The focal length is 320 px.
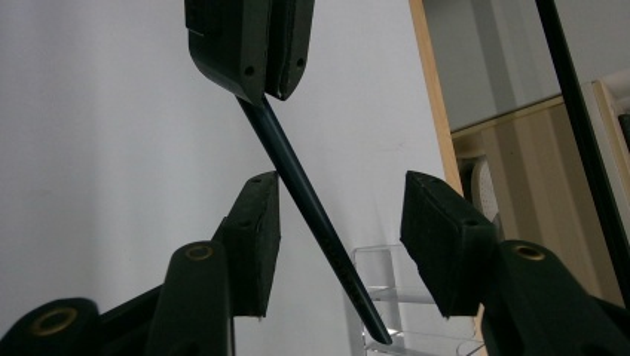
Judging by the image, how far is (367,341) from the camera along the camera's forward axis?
0.900 ft

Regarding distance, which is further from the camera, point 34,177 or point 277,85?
point 34,177

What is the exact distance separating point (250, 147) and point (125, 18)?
115mm

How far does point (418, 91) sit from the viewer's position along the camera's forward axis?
453 millimetres

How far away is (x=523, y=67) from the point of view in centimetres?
124.1

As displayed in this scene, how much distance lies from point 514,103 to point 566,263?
0.625 m

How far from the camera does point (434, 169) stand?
0.432m

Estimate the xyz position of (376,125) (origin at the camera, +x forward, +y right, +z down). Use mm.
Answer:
(367, 71, -59)

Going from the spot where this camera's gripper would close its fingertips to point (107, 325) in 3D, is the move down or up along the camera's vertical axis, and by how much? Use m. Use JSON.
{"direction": "down", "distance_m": 0.020}

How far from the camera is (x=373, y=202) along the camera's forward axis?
13.03 inches

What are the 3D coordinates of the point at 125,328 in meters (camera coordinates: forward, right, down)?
(0.060, -0.036, 0.028)

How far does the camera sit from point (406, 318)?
24.7 centimetres

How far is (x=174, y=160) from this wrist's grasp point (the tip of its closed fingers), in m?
0.137

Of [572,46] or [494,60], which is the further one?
[494,60]

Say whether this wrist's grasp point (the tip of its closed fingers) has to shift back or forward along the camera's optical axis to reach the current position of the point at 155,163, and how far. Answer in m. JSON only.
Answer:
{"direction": "forward", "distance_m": 0.085}

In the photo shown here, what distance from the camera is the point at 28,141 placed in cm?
16.0

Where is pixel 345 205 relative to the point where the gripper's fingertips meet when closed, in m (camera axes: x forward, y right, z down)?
(0.190, 0.020, 0.020)

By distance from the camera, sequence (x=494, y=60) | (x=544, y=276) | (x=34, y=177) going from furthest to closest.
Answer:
(x=494, y=60) → (x=34, y=177) → (x=544, y=276)

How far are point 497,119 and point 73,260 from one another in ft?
4.849

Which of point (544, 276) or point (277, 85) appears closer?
point (544, 276)

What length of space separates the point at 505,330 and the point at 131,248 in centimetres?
18.2

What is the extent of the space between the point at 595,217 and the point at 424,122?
3.468 feet

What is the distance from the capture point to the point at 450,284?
7.3 centimetres

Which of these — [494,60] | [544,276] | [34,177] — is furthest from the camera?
[494,60]

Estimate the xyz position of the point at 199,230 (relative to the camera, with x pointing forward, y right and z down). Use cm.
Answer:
(20.7, -7.3, 3.4)

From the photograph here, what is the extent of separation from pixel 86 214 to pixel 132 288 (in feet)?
0.153

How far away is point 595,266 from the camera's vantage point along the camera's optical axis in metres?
1.088
